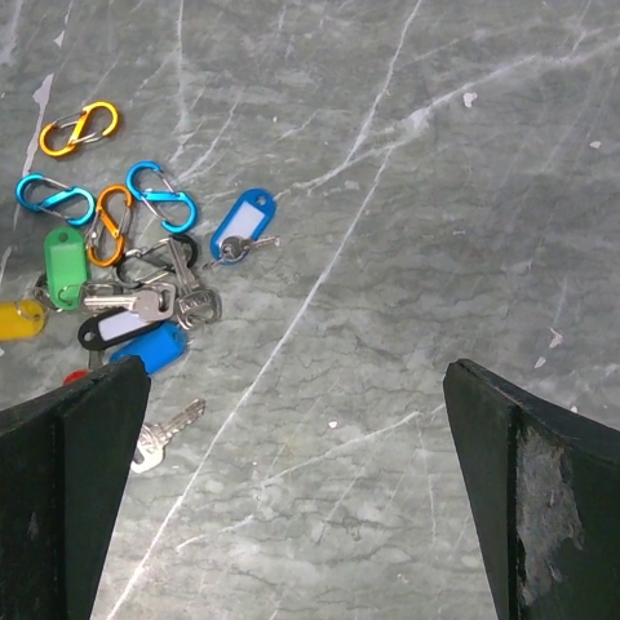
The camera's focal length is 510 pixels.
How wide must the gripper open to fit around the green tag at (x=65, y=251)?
2.3 cm.
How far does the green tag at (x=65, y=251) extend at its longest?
5.0 cm.
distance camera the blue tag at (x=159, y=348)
28.5 cm.
